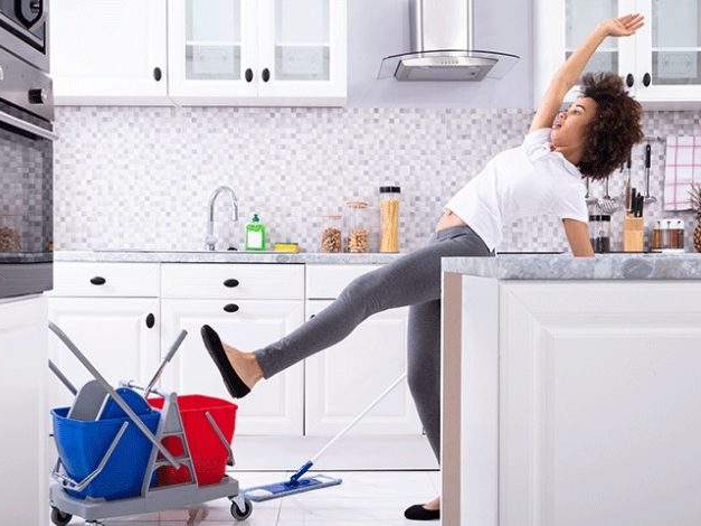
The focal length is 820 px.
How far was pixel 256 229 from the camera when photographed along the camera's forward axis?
383 centimetres

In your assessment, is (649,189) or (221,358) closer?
(221,358)

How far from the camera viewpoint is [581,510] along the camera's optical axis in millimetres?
1089

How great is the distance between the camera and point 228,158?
4006 mm

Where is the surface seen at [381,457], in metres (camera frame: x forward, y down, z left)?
(3.38, 0.80, -0.13)

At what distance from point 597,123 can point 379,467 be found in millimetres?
1772

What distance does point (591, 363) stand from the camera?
1093 mm

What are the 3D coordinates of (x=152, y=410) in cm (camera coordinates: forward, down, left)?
(240, 43, 57)

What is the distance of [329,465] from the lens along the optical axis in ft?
11.1

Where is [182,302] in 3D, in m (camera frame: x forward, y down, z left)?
(3.30, 0.16, 0.67)

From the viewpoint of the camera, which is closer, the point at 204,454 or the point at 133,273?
the point at 204,454

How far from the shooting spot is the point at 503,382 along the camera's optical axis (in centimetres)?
108

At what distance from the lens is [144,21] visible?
360 centimetres

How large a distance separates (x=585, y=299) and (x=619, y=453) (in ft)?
0.69

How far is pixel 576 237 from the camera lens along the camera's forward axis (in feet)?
7.17

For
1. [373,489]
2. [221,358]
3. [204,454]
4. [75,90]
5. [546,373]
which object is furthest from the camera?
[75,90]

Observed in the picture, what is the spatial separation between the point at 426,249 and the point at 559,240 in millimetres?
1922

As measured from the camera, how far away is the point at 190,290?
10.8 ft

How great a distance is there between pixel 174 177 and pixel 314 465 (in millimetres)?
1564

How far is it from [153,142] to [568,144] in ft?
7.70

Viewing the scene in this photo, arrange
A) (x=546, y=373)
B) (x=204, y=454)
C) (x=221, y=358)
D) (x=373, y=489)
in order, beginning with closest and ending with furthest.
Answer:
(x=546, y=373)
(x=221, y=358)
(x=204, y=454)
(x=373, y=489)

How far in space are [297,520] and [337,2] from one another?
85.8 inches
